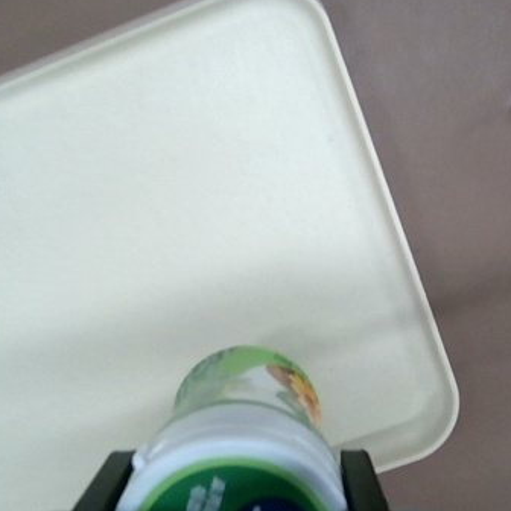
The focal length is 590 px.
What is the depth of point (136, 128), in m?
0.313
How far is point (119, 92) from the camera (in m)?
0.311
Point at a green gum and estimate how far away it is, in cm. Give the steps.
Location: (239, 502)
Endpoints: (123, 491), (342, 491)
Size in pixels = 342 − 123 = 219 px
Actual size ≈ 4.6 cm
Depth = focal length × actual size / size in pixels = 590 × 4.6 / 219 = 12.4 cm
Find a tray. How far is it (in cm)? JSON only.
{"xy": [61, 256], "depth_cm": 32.4}
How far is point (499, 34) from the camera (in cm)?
30.2
